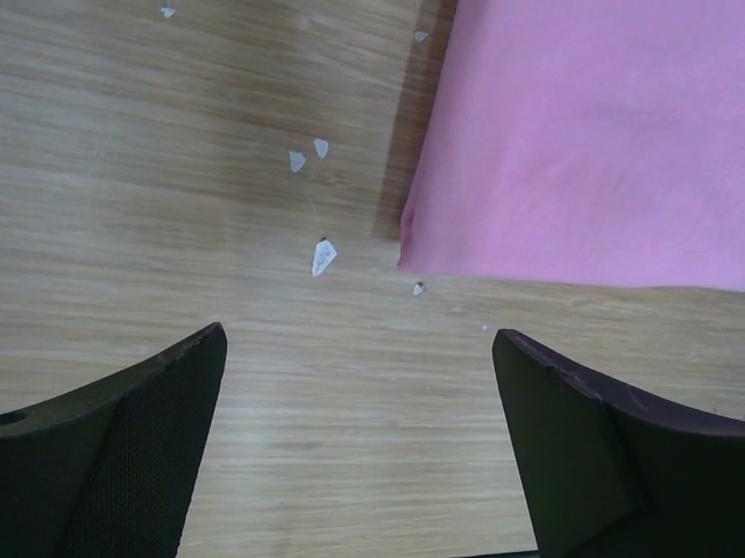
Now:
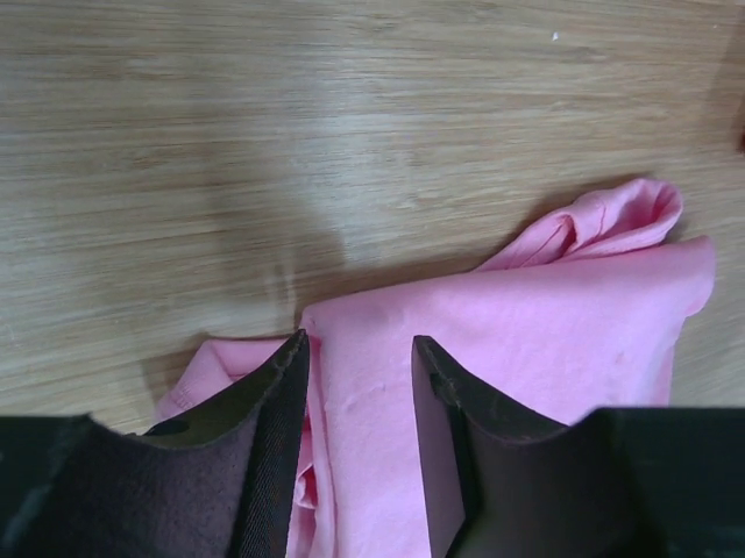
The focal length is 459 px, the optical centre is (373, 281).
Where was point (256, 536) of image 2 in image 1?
on the gripper
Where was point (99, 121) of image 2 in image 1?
out of view
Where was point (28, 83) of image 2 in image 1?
out of view
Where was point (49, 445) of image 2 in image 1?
on the gripper
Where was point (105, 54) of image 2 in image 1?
out of view
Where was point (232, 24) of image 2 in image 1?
out of view
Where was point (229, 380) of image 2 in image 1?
on the gripper
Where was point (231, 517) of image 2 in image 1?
on the gripper
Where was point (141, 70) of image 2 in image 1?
out of view
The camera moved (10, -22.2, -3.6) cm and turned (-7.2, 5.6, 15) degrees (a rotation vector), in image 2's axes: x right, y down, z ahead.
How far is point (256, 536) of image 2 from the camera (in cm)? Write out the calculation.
In image 1: it moves with the camera, so can't triangulate
Estimated depth ~ 7.7 cm
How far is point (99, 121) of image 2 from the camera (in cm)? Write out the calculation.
In image 1: out of view, so can't triangulate
Estimated depth ~ 11.2 cm
